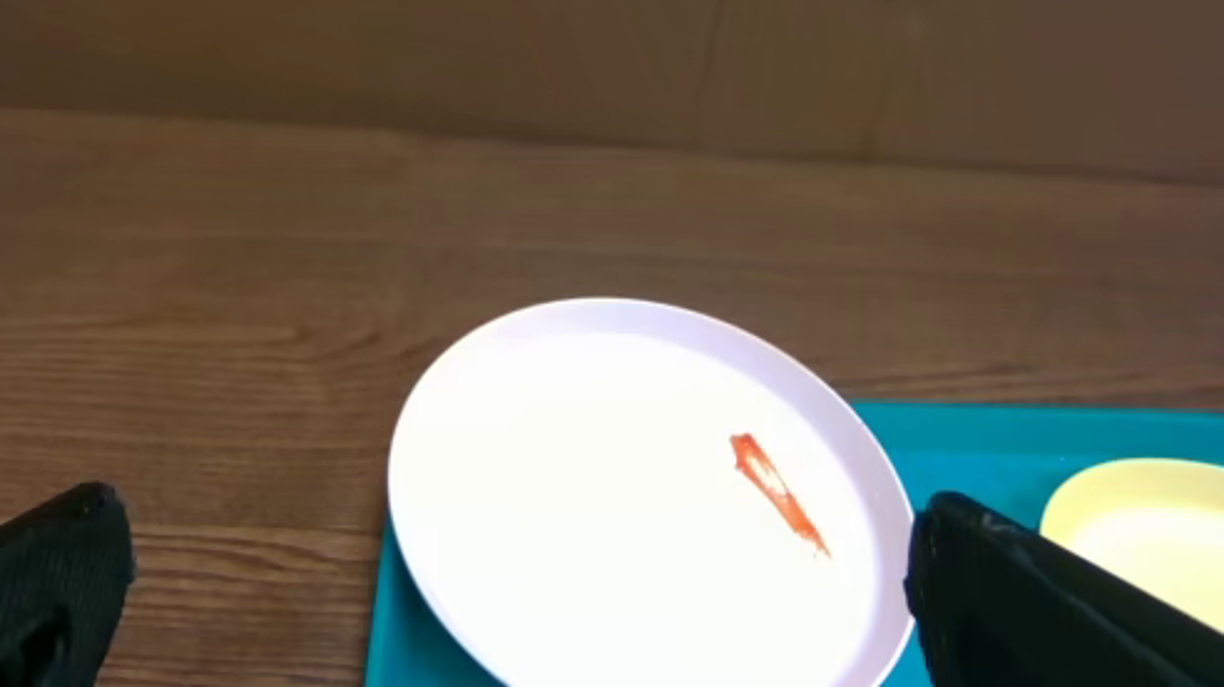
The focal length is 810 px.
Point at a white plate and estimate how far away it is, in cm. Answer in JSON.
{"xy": [613, 566], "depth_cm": 28.1}
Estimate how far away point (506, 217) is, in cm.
51.0
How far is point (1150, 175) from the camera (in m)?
0.655
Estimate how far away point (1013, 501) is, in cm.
33.1
